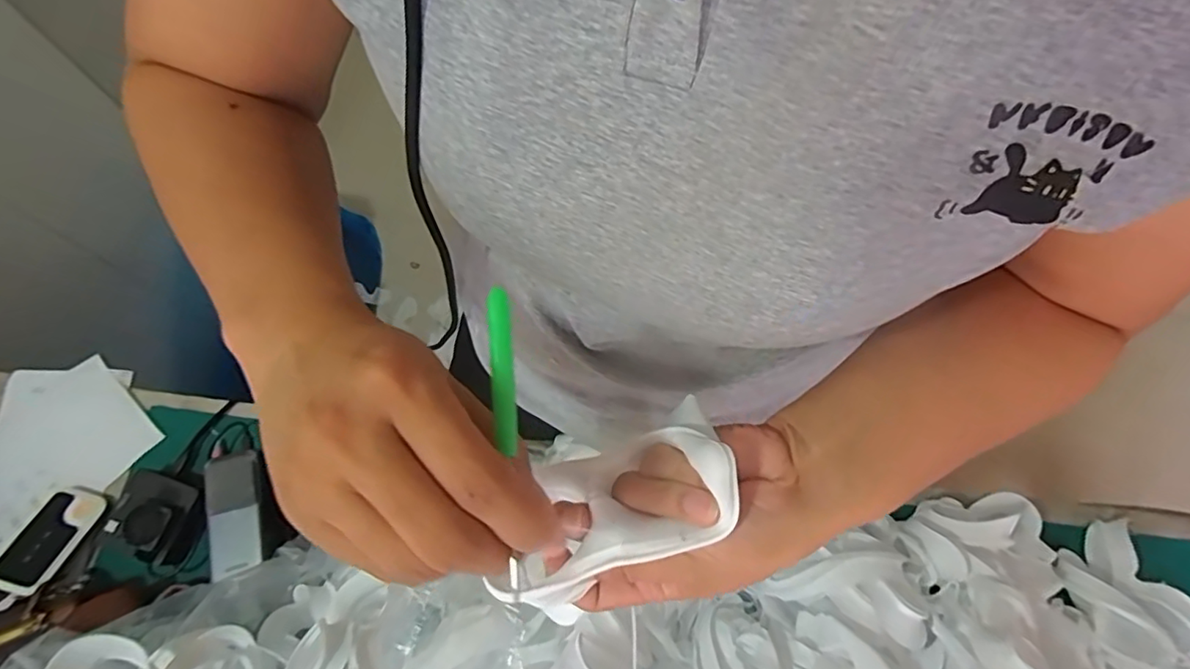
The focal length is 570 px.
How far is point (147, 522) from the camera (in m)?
0.542
